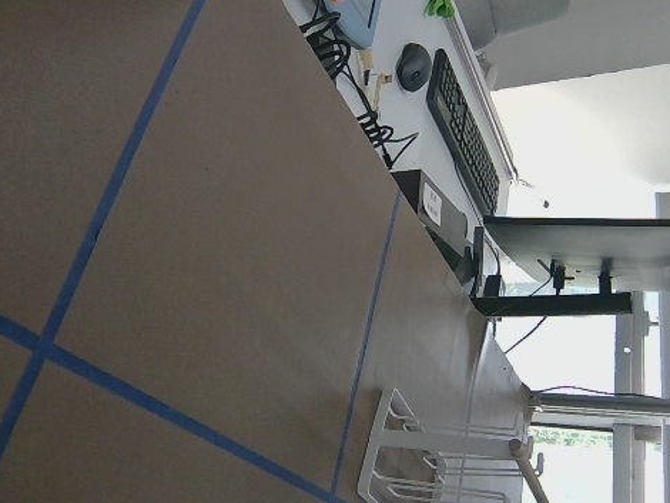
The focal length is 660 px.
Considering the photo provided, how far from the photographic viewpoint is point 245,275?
0.577 meters

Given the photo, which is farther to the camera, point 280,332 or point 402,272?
point 402,272

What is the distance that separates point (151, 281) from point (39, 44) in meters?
0.172

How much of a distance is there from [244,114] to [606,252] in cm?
76.5

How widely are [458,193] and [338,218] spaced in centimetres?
72.6

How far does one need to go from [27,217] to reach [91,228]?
0.048m

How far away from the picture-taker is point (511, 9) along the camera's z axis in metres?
2.103

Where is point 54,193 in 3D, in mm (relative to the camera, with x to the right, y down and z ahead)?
(-173, -36, 409)

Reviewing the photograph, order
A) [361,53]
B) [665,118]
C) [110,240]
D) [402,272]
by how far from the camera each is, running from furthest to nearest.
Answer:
[665,118]
[361,53]
[402,272]
[110,240]

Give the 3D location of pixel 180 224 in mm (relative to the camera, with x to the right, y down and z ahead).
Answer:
(-118, -21, 507)

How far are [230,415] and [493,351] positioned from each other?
2.561ft

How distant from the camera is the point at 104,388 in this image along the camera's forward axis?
1.436 ft

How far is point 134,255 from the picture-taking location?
46.5cm

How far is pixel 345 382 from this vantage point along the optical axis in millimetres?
727

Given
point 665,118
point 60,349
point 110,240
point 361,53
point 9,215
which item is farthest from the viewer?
point 665,118

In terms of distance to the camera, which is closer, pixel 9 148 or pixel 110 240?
pixel 9 148

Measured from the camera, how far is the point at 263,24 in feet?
2.006

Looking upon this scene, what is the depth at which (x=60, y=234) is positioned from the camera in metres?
0.412

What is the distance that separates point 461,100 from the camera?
138.8 cm

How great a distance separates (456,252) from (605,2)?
162.0 cm

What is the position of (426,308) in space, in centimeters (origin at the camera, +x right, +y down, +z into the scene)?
(13.1, 8.1, 94.7)

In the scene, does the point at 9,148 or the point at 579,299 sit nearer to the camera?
the point at 9,148

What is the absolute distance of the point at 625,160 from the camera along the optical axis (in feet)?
8.606
